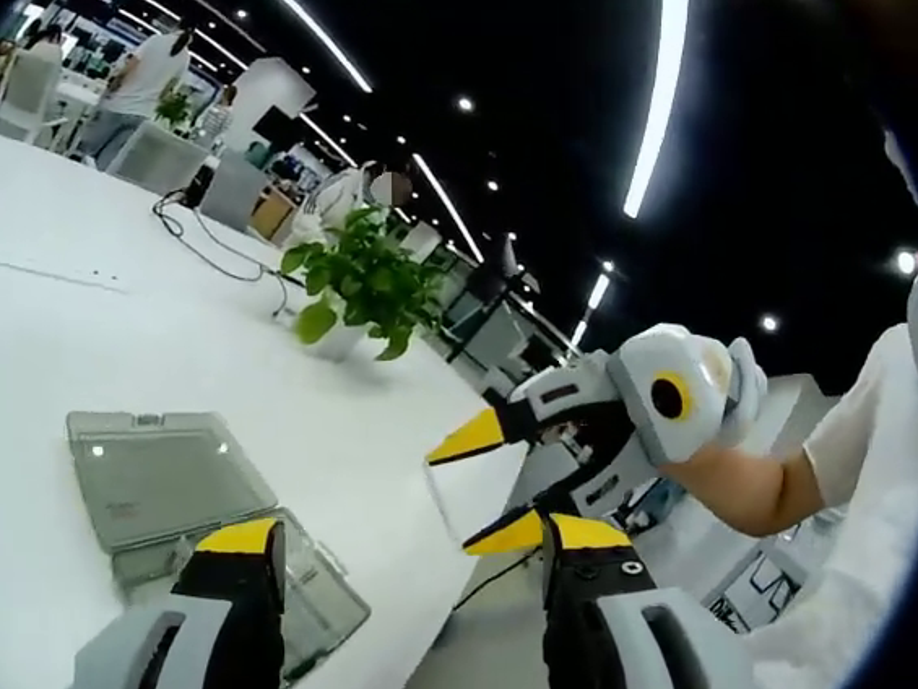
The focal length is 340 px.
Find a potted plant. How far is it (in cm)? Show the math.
Position in the image: (372, 291)
Edges: (296, 332), (414, 261)
Size in pixels = sqrt((414 - 296)**2 + (332 - 261)**2) = 138 px
Physical size ~ 26.8 cm
Distance = focal length * physical size / size in pixels = 340 * 26.8 / 138 = 66.0 cm
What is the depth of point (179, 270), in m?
0.507
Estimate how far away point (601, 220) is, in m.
3.125
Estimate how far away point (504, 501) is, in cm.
75.5
